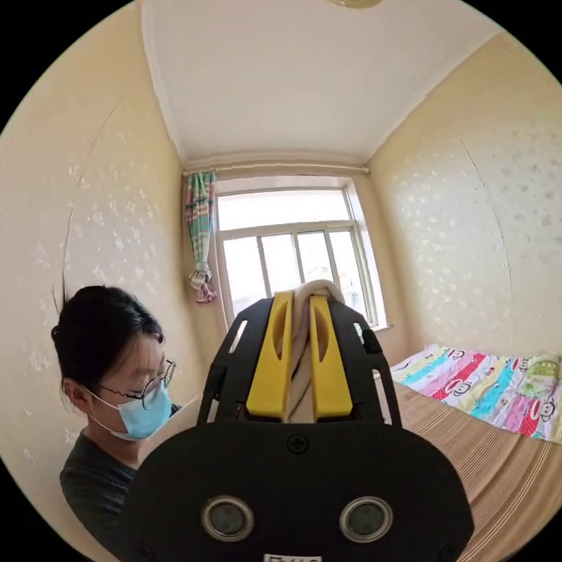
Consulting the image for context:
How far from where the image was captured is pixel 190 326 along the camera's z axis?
152.8cm

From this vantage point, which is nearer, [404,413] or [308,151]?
[404,413]

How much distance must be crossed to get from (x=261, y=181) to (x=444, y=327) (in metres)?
2.45

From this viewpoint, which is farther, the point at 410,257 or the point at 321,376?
the point at 410,257

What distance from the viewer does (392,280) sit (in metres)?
1.95

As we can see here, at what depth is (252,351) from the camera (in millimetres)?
77

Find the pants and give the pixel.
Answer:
[303, 352]

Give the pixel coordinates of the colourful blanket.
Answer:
[514,393]

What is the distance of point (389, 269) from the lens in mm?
1970

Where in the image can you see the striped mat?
[506, 466]

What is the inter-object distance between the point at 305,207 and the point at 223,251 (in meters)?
1.11

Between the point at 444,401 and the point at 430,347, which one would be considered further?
the point at 430,347

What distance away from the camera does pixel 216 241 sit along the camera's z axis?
1.93 metres

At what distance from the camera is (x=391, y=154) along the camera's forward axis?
5.466 feet

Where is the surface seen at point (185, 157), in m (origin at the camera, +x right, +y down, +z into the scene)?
(-1.072, -1.387, 1.730)

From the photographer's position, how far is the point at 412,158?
1393mm

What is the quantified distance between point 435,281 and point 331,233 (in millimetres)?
1283

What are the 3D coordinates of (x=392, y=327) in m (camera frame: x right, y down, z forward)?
(1.242, 0.501, 1.836)

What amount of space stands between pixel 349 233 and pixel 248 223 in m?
1.24

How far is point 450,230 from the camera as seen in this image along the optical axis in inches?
46.27
